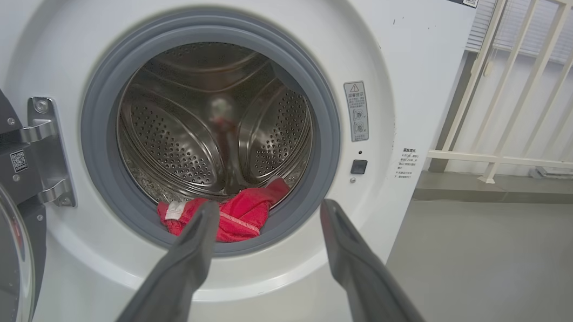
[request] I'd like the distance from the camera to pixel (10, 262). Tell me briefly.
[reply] That's 17.5 centimetres.
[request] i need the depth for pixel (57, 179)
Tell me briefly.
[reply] That's 30.0 centimetres.
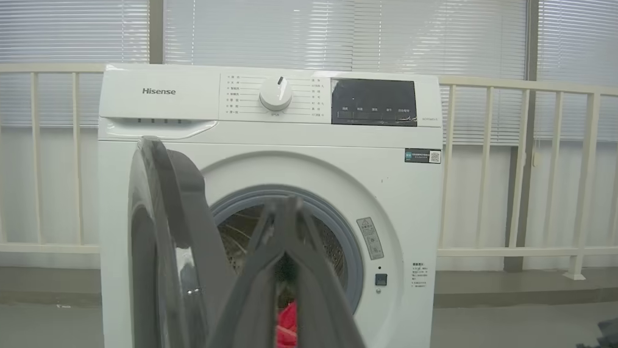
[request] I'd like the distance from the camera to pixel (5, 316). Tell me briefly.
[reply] That's 106.5 centimetres.
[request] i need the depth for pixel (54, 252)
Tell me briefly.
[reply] That's 115.0 centimetres.
